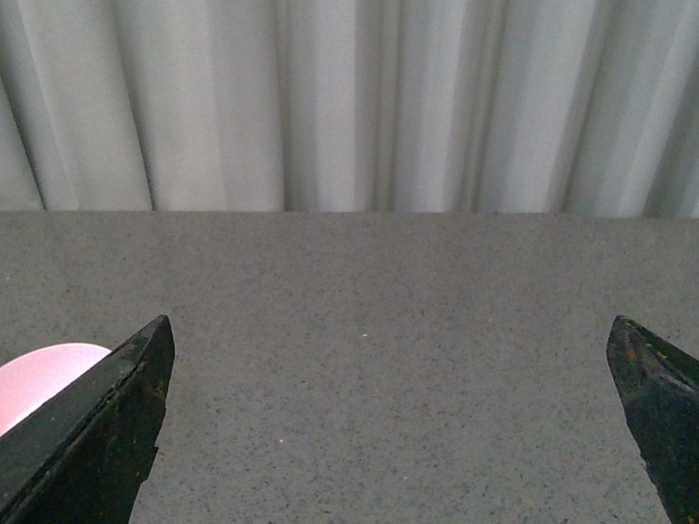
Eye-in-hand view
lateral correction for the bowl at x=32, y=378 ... left
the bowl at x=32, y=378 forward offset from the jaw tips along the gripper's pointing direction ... 214mm
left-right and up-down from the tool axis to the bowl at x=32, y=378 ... left: 246mm; down: 250mm
